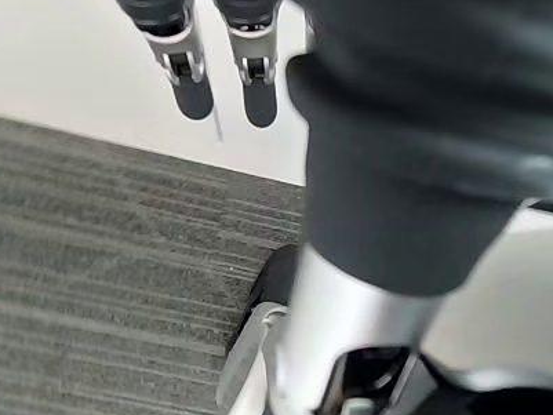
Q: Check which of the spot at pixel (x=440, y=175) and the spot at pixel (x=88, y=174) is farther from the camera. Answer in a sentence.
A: Checking the spot at pixel (x=440, y=175) against the spot at pixel (x=88, y=174), the farther from the camera turns out to be the spot at pixel (x=88, y=174).
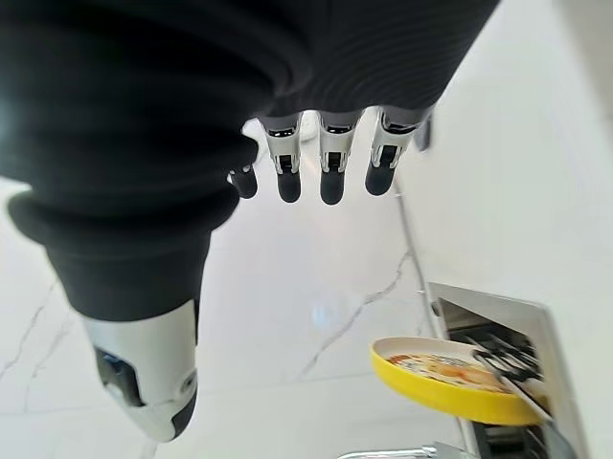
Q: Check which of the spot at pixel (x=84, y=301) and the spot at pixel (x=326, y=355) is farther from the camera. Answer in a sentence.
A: Checking the spot at pixel (x=84, y=301) against the spot at pixel (x=326, y=355), the farther from the camera turns out to be the spot at pixel (x=326, y=355).
